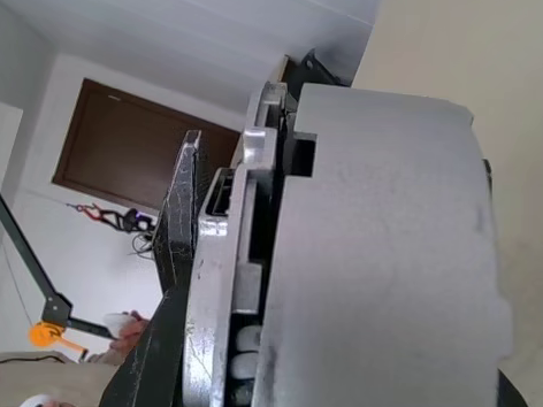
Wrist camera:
1. In three-dimensional space, how far apart are point [316, 137] and point [140, 381]? In inches, please. Roughly is fine.
2 inches
2. What's the depth of point [198, 246] in this frame? In inches, please. Roughly is fine.
3 inches
3. Camera distance of point [297, 308]? In inches, please. Roughly is fine.
2 inches
4. Is the camera more than 5 inches away from point [281, 231]?
no
5. Checking: how far is point [316, 137] from my camera right now? In inches, please. Roughly is fine.
3 inches
